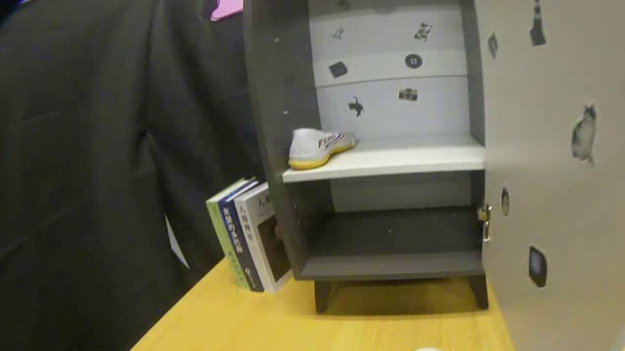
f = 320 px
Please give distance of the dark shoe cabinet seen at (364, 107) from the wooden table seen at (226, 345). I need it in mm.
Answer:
approx. 653 millimeters
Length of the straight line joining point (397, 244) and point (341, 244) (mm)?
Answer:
approx. 116 millimeters
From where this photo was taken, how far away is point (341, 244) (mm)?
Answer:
approx. 638 millimeters
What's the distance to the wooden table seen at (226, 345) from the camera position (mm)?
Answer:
approx. 547 millimeters
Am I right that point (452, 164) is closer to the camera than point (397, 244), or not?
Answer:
yes
